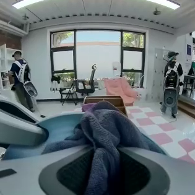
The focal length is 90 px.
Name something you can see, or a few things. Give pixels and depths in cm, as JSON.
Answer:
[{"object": "navy terry cloth", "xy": [103, 130], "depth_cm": 9.1}]

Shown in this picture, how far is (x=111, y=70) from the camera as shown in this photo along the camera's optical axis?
3.279 meters

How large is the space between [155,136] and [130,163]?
1.106 ft

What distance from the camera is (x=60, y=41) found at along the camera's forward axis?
3.079 metres

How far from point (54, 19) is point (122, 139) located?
399.3cm

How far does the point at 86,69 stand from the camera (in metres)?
3.297

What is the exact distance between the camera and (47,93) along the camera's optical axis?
3292 mm

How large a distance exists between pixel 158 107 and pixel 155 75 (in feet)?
3.363

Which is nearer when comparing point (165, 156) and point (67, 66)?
point (165, 156)

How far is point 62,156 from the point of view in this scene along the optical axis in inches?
2.67

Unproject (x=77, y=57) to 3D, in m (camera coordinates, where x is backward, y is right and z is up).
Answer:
(-3.209, -0.744, 1.434)

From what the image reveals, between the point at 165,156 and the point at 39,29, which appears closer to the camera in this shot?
the point at 165,156

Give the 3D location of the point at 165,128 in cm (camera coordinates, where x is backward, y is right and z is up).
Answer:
(-35.5, 31.3, -14.4)

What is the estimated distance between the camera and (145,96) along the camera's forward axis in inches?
117.94

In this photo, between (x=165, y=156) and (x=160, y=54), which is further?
(x=160, y=54)

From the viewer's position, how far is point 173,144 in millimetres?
259

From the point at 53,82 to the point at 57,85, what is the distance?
20.3 cm

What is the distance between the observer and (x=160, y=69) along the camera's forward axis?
2.575 metres
